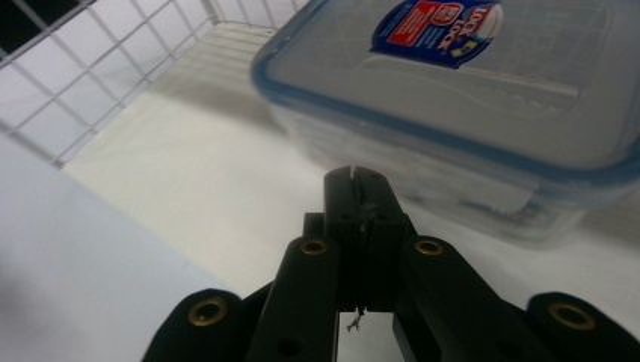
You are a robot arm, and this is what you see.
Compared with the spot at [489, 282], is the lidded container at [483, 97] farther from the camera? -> No
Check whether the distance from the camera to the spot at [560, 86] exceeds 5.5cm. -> Yes
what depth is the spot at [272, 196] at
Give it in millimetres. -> That's 151mm.
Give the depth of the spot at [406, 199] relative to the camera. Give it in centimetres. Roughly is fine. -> That's 13cm.
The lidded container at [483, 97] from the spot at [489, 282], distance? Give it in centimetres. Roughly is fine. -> approx 6cm
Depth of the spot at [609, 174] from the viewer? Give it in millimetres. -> Looks like 70mm.
